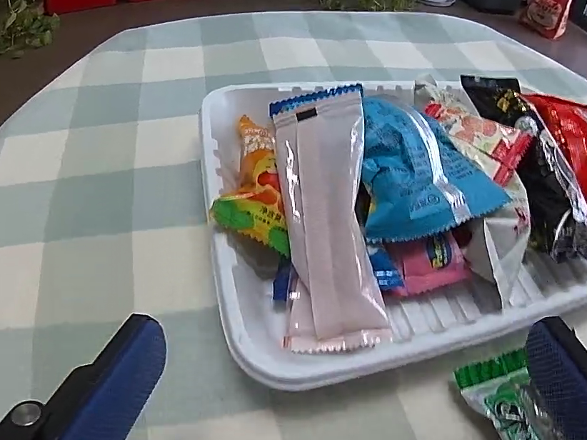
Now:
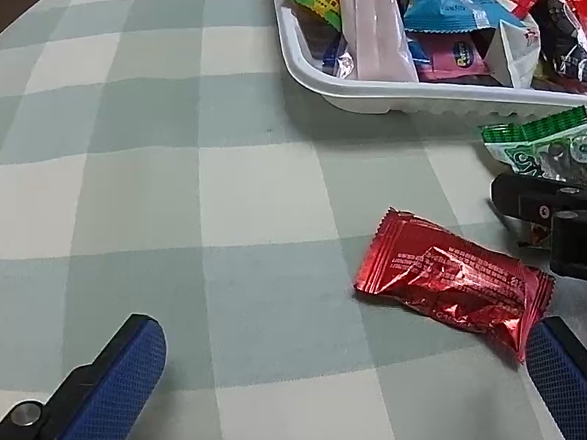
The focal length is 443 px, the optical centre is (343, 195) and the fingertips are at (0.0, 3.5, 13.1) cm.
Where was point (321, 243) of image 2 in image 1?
out of view
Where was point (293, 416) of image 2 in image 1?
out of view
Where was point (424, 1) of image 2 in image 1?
[389, 203]
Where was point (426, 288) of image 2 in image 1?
out of view
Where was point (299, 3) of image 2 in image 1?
[235, 229]
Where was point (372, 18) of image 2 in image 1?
[326, 251]
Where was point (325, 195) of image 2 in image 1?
out of view
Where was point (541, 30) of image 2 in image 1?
[529, 196]
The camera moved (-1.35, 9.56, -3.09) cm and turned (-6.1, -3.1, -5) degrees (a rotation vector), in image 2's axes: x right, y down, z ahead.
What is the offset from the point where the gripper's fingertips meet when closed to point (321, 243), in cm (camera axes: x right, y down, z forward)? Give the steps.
In image 1: out of view, so can't triangulate
Estimated depth ≈ 17.6 cm
Right of the camera = (x − centre x) × depth ÷ focal length = (321 − 343) × 17.6 ÷ 443 = -0.9 cm
Down from the camera = (y − centre y) × depth ÷ focal length = (243 − 195) × 17.6 ÷ 443 = 1.9 cm
Offset = (right, down, depth) − fingertips = (-0.9, 1.9, 17.6) − (0.0, 3.5, 13.1) = (-0.9, -1.6, 4.5) cm
Would the fingertips close on that exact spot? no
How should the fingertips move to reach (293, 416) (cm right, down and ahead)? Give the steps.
In image 1: out of view, so can't triangulate
Estimated depth ≈ 13.0 cm
Right of the camera ≈ -1.6 cm
Down from the camera ≈ 7.2 cm
Offset = (right, down, depth) − fingertips = (-1.6, 7.2, 13.0) − (0.0, 3.5, 13.1) = (-1.6, 3.7, -0.1) cm
Would the fingertips close on that exact spot? no
